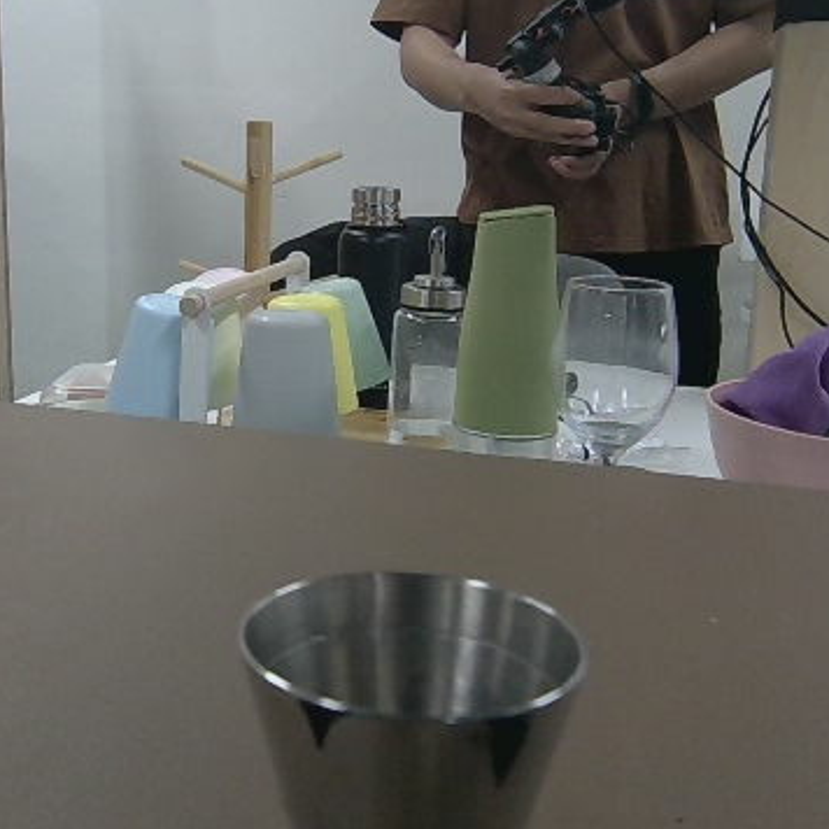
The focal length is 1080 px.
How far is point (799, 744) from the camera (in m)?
0.332
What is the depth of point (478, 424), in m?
0.718
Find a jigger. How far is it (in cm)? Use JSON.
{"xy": [413, 690], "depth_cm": 17.1}
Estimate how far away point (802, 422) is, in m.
0.738
